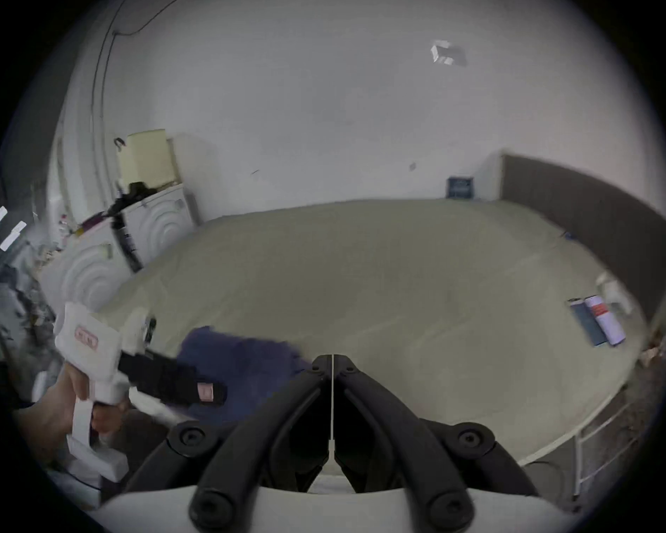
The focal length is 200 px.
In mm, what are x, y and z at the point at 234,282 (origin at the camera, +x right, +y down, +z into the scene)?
(-264, 42, 496)

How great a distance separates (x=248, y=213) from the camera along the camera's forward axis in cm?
129.1

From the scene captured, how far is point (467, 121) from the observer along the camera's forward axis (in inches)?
31.78

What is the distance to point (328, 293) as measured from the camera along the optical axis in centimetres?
41.0

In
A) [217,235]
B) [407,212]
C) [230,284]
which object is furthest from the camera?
[217,235]

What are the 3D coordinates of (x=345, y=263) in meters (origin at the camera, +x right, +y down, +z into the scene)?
(0.032, -0.008, 0.503)

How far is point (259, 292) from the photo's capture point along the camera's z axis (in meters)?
0.443

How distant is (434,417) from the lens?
0.176 metres

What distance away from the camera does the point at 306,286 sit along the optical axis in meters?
0.440

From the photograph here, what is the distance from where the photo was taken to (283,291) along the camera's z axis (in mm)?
436

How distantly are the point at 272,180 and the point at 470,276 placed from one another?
48.07 inches

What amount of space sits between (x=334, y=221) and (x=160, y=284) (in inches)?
28.87

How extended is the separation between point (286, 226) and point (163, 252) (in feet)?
2.517

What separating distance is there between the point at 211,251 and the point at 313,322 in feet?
2.030

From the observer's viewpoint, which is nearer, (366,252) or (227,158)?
(366,252)

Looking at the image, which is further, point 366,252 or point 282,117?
point 282,117

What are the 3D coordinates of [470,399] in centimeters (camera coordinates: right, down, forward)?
(17.8, 17.3, 18.1)

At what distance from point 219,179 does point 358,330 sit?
1.451 m

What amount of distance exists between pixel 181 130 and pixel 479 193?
2200mm

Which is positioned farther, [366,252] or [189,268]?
[189,268]

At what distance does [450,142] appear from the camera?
907 millimetres

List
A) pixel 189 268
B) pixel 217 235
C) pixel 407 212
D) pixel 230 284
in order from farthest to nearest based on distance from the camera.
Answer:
pixel 217 235 > pixel 407 212 > pixel 189 268 > pixel 230 284

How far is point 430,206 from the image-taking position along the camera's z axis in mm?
875
